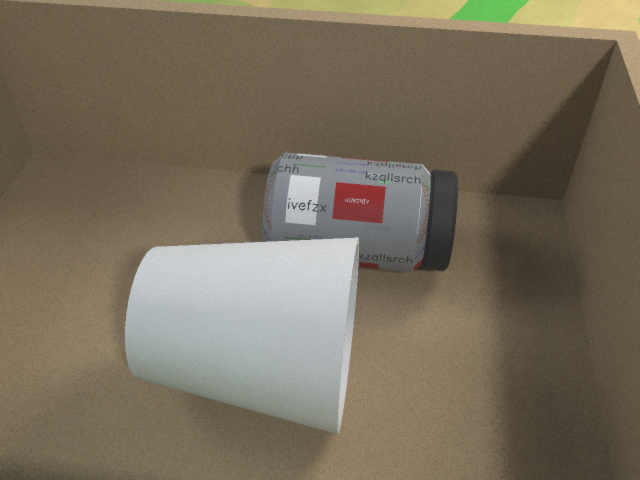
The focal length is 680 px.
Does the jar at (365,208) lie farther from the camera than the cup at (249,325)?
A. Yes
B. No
A. Yes

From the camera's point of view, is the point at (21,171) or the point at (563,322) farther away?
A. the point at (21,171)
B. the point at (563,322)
A. the point at (21,171)

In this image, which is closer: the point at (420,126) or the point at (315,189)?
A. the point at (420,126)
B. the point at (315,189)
B. the point at (315,189)

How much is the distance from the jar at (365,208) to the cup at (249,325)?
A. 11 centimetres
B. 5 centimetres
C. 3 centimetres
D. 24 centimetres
A. 11 centimetres

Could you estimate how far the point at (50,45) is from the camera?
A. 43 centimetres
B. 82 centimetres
A. 43 centimetres

